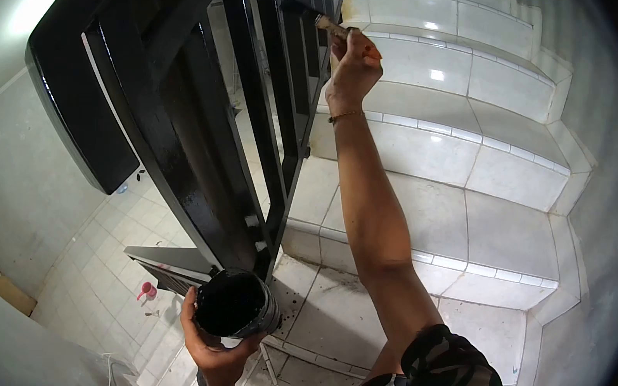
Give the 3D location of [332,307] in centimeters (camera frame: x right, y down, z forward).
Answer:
(7.5, 32.8, 63.3)

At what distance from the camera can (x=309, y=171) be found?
0.781m

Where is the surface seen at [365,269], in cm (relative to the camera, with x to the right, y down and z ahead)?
(7.5, 9.9, 29.6)

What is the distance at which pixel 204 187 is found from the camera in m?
0.380

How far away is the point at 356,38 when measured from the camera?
0.897ft

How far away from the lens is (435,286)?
0.593 meters

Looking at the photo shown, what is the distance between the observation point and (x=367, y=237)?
0.294 metres

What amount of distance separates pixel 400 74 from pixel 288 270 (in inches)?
31.40

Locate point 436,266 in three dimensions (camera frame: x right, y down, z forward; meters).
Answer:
(0.327, 0.182, 0.521)

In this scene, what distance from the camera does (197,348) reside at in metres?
0.215

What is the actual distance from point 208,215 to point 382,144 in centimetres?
52.9

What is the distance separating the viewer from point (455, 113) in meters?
0.610

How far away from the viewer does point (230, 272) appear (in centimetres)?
26.7

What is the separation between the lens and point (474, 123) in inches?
22.18

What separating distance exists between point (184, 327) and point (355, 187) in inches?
10.81
